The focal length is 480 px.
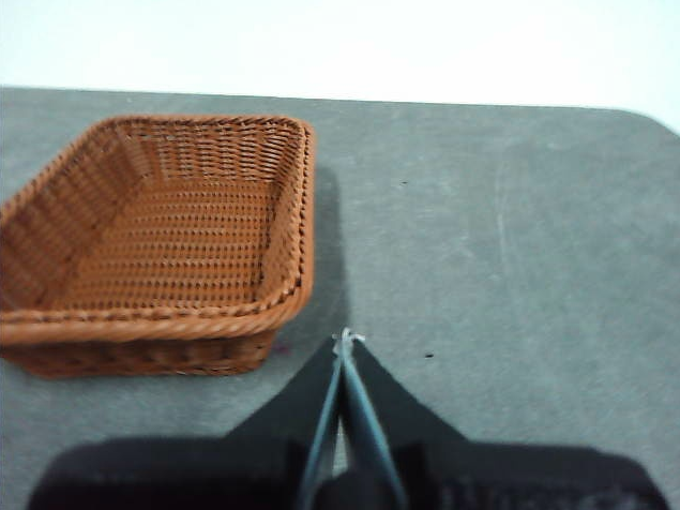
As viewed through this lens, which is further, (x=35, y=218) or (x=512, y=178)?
(x=512, y=178)

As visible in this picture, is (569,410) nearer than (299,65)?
Yes

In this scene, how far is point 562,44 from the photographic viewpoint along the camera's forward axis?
0.66 metres

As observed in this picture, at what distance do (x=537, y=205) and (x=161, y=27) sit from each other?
55.2cm

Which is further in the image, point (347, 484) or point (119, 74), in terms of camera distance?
point (119, 74)

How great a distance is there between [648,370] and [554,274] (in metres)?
0.10

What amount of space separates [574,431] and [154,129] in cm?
39.7

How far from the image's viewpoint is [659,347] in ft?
0.99

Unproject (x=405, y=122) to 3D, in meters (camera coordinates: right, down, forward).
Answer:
(0.087, -0.176, 0.640)

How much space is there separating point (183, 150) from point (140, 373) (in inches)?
9.35

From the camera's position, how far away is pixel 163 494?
0.05m

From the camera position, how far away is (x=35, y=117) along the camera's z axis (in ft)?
2.02

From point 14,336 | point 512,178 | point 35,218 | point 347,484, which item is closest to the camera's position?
point 347,484

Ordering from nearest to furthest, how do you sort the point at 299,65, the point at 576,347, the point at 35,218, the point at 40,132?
the point at 576,347
the point at 35,218
the point at 40,132
the point at 299,65

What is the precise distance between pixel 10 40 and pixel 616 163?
0.82 metres

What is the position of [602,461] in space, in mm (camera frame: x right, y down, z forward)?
(30, 24, 56)

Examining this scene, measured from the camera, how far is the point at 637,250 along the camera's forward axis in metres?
0.39

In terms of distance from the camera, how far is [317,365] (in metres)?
0.11

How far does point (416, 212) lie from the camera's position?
1.439 feet

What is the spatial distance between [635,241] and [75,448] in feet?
1.40

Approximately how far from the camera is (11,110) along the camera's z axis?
0.64 meters

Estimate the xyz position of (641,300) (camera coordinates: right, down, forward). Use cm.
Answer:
(21.4, 3.2, 34.0)

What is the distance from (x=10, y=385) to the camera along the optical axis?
10.61 inches
